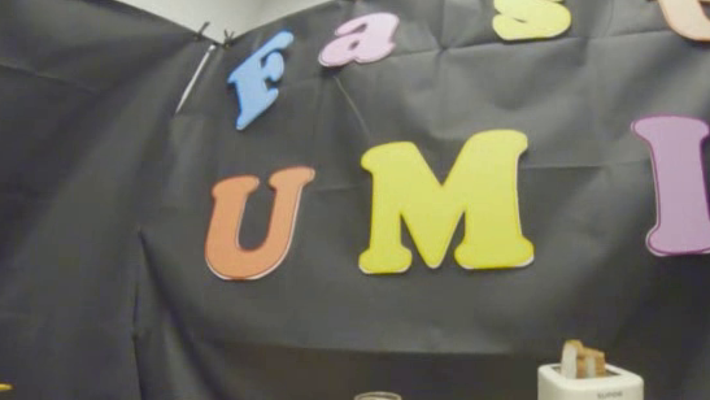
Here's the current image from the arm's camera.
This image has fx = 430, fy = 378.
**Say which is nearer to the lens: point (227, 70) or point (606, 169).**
point (606, 169)

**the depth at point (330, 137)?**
110.2cm

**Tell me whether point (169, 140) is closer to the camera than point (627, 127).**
no

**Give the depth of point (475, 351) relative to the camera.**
70.3cm

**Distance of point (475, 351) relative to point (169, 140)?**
140.1cm

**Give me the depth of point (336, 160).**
105.2cm

